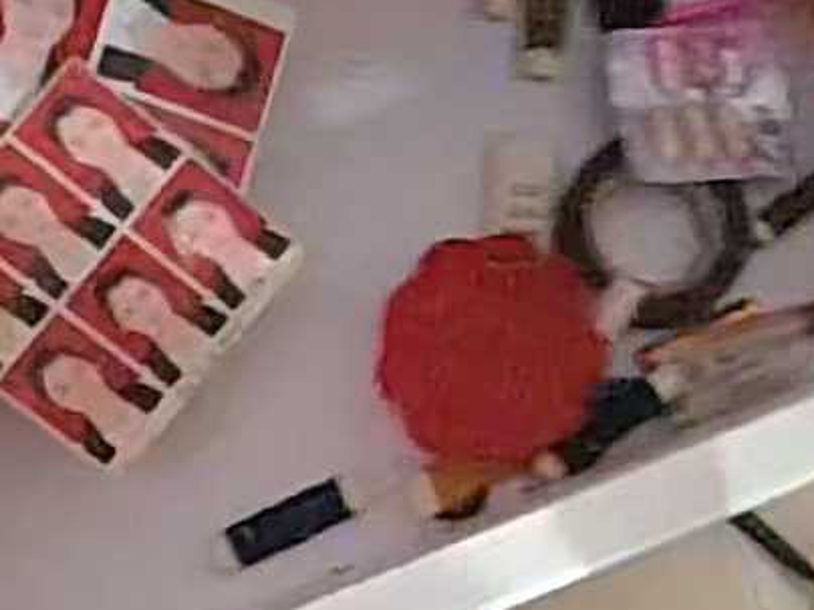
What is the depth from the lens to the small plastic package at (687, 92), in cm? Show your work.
Edge pixels: (607, 102), (792, 102)
Actual size across the view ≈ 6.2 cm
Size in pixels = 792 - 607 = 185 px
Focal length ≈ 1430 px
Distance from the camera = focal length · actual size / size in pixels = 1430 · 6.2 / 185 = 47.9 cm
